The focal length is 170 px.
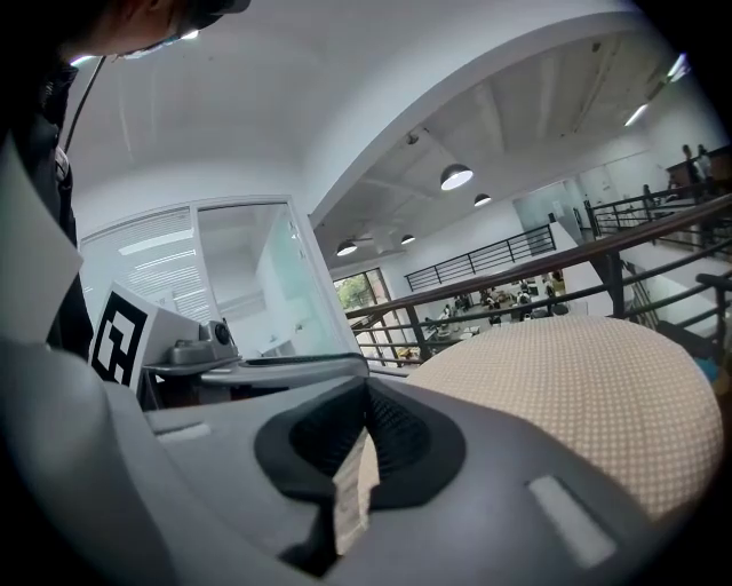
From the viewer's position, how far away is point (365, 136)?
1.154 m

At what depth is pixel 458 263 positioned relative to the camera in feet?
20.915

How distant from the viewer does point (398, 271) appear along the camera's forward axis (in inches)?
315.43

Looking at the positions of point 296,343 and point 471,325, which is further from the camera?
point 471,325

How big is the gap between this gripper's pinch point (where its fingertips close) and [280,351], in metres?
1.856

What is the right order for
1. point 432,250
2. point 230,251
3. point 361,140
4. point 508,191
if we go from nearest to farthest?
point 361,140 < point 230,251 < point 508,191 < point 432,250

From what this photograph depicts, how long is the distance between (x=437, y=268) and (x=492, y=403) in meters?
7.305

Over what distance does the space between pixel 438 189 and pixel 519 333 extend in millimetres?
5952

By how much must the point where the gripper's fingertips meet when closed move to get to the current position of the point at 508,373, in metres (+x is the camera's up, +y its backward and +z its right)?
(-0.223, -0.339, 0.485)

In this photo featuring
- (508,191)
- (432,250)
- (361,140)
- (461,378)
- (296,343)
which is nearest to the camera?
(461,378)

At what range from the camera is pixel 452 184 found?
238.7cm

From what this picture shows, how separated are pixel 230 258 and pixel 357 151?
1532 mm

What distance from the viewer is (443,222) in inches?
244.92

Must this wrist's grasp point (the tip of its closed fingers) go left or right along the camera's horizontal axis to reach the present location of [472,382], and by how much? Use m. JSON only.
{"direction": "right", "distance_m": 0.378}

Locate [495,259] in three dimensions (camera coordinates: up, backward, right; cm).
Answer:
(118.9, -541.7, 480.0)

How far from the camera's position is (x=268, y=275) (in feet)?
5.561

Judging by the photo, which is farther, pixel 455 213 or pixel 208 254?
pixel 455 213

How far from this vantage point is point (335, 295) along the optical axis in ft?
6.358

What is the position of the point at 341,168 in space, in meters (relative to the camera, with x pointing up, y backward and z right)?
(1.168, -1.427, -0.232)

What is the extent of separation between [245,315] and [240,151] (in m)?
1.952

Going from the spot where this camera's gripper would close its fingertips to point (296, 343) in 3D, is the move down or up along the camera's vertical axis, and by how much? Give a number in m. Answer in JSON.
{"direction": "down", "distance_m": 0.526}

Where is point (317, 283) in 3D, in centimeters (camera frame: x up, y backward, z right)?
(9.0, -185.9, -53.5)

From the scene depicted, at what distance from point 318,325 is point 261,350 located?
0.673 m

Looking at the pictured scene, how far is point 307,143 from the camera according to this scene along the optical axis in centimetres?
175.8

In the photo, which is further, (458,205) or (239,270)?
(458,205)

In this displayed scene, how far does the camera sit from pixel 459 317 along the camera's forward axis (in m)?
1.128

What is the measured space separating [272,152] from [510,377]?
2981 millimetres
